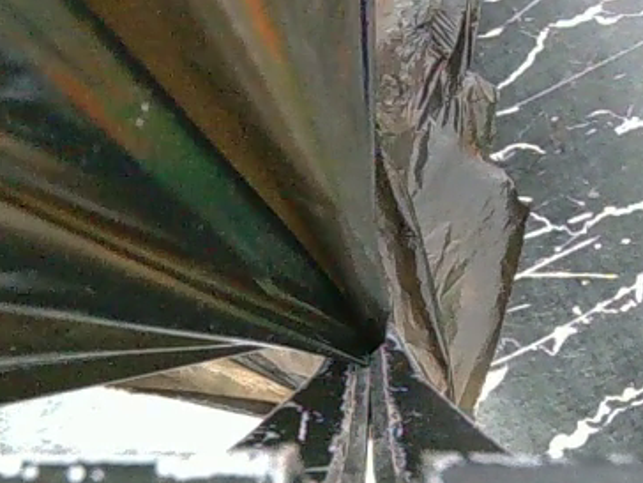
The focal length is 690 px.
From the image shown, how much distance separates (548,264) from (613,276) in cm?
2.7

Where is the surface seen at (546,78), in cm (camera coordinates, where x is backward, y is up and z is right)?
(-28.0, 6.7, 9.3)

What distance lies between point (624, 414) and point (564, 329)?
41 mm

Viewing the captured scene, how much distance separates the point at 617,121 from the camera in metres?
0.274

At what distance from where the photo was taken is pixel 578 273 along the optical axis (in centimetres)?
27.3

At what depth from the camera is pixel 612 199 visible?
27.3 cm

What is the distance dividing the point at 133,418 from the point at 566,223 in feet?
0.658

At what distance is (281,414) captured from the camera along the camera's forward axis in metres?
0.096

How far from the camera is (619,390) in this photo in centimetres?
26.8

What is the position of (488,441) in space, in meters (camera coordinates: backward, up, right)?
(-0.086, -0.025, 0.021)

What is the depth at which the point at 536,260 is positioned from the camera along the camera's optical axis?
277 millimetres

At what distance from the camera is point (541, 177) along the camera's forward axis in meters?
0.278

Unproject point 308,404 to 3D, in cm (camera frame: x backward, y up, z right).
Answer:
(-9.9, -2.3, -0.2)

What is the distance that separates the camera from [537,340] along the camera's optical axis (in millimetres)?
275

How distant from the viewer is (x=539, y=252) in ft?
0.908
